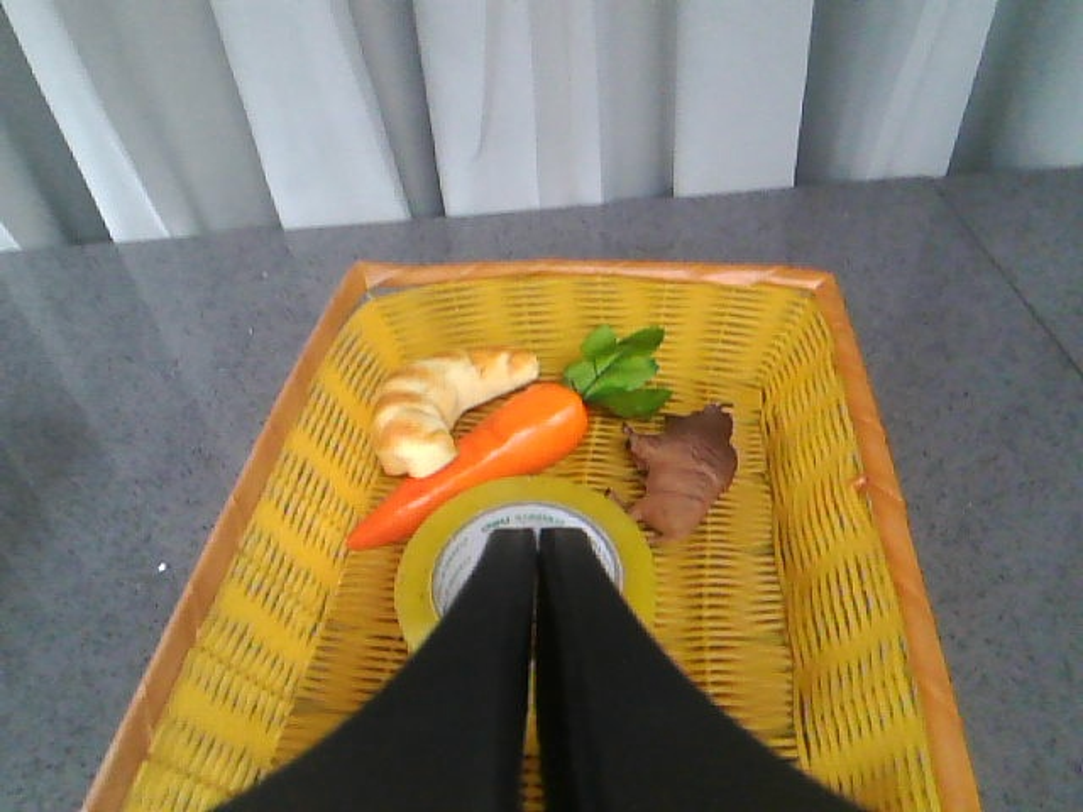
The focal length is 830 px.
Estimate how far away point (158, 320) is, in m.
0.580
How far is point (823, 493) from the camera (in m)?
0.400
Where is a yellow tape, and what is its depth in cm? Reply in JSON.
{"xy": [442, 554], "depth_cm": 36.9}
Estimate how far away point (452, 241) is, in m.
0.636
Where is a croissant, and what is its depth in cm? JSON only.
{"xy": [427, 396], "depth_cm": 43.5}
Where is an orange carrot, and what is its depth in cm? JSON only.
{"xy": [538, 427], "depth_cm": 43.6}
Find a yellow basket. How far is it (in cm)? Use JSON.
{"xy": [796, 613], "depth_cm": 38.0}
